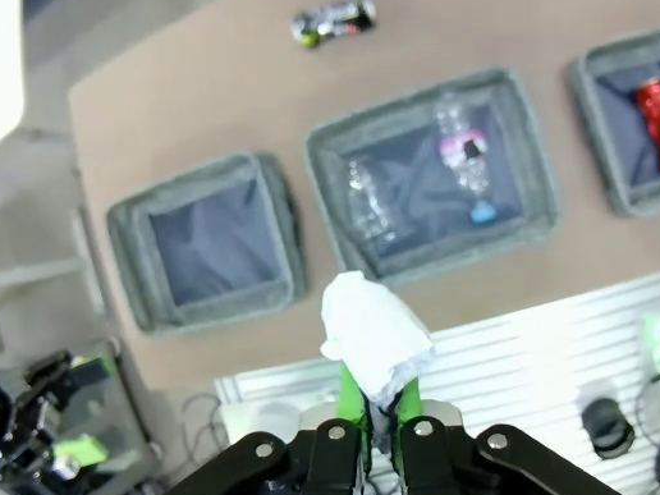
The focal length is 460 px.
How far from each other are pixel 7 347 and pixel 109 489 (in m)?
1.139

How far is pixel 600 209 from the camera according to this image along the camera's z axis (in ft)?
1.871

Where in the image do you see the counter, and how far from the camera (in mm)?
(182, 114), 722 mm

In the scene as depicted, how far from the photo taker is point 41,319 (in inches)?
79.31

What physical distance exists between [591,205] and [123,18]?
77.00 inches

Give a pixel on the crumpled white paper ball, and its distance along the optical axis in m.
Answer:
(375,329), 0.124 m

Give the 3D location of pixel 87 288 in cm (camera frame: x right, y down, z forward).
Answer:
(-108.7, 17.6, 190.4)

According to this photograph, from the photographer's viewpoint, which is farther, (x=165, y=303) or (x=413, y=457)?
(x=165, y=303)

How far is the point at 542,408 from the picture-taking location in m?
0.760

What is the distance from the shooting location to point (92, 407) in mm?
1651

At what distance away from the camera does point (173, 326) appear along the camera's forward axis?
730 mm

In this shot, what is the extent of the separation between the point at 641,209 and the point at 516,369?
388 mm

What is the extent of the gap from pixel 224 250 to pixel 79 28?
1801mm

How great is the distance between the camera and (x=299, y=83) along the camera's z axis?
665 millimetres

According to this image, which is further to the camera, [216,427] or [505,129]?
[216,427]

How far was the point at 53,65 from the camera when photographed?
1.867 metres

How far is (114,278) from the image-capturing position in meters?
0.797

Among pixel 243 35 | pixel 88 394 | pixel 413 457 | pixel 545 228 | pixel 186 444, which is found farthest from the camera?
pixel 186 444

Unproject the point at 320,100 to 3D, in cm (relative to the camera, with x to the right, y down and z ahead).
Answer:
(-1.5, -21.4, 66.0)
